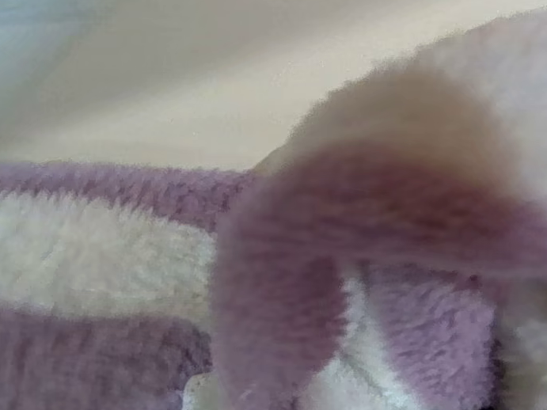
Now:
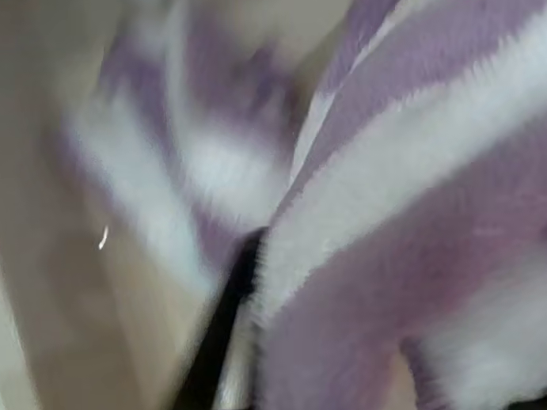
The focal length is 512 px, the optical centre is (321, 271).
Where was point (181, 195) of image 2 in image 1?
out of view
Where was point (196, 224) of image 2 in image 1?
out of view
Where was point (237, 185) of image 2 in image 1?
out of view
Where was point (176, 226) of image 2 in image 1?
out of view
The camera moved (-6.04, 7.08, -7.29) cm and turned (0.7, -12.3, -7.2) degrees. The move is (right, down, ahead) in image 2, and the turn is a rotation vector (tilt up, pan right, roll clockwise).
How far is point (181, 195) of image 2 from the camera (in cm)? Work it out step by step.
Match in image 1: out of view, so can't triangulate
Depth ≈ 18.5 cm
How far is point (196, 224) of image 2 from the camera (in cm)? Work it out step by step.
Match in image 1: out of view, so can't triangulate
Depth ≈ 18.5 cm
